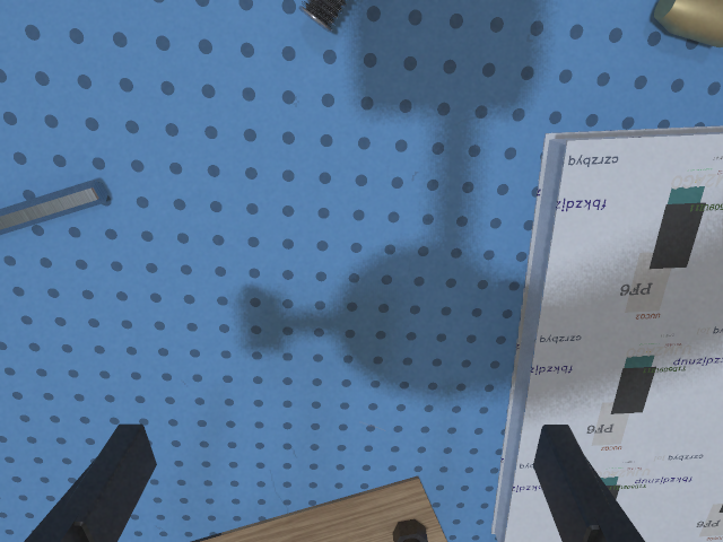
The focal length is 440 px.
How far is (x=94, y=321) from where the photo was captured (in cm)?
18.2

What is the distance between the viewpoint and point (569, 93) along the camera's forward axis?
15.2 centimetres

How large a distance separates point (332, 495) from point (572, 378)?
0.136 metres

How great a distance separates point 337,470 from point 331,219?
134 millimetres

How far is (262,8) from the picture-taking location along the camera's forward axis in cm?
13.8

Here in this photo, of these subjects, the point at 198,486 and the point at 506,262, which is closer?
the point at 506,262

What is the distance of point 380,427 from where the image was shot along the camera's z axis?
21.3 cm

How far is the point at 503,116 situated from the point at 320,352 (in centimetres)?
12.0

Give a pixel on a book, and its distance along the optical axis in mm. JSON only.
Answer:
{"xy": [624, 331], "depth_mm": 173}

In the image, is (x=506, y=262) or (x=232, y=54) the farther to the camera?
(x=506, y=262)

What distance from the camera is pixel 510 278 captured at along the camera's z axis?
181 mm

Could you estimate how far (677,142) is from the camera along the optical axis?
14.3cm

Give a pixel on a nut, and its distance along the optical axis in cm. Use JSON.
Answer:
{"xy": [409, 532], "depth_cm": 23.2}

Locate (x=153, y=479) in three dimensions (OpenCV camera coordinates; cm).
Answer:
(-10.5, 10.5, 22.2)

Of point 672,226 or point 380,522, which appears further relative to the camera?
point 380,522

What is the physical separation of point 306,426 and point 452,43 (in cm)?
17.3

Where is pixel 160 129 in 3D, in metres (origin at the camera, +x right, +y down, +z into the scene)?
(-0.069, -0.049, 0.152)

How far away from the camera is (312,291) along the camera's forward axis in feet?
0.592

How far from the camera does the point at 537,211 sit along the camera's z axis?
168mm
